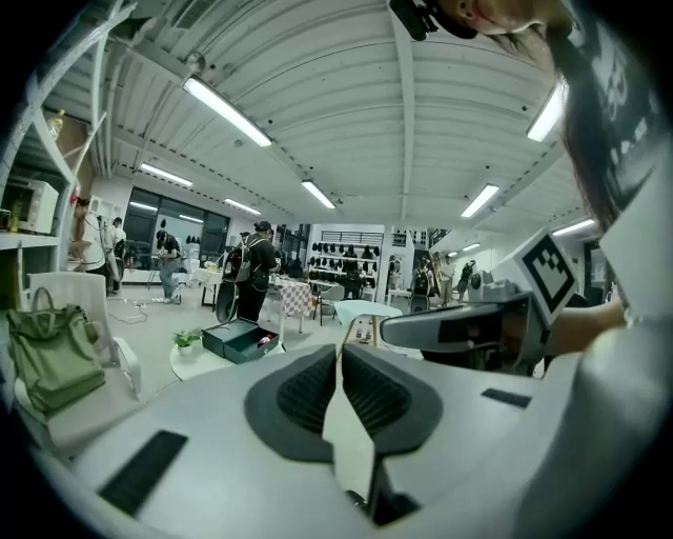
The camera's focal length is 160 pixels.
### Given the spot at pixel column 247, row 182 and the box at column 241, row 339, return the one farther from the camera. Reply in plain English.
Depth comparison of the spot at pixel column 247, row 182 and the box at column 241, row 339: the farther is the spot at pixel column 247, row 182.

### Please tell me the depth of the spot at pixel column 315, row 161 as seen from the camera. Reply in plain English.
The distance from the camera to the spot at pixel column 315, row 161 is 242 cm.

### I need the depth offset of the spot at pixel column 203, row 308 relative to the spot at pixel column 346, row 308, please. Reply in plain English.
Along the optical axis, the spot at pixel column 203, row 308 is offset behind the spot at pixel column 346, row 308 by 96 cm.

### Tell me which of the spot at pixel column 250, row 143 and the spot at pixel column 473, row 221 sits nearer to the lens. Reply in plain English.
Weighing the spot at pixel column 250, row 143 against the spot at pixel column 473, row 221 for camera distance, the nearer is the spot at pixel column 250, row 143.

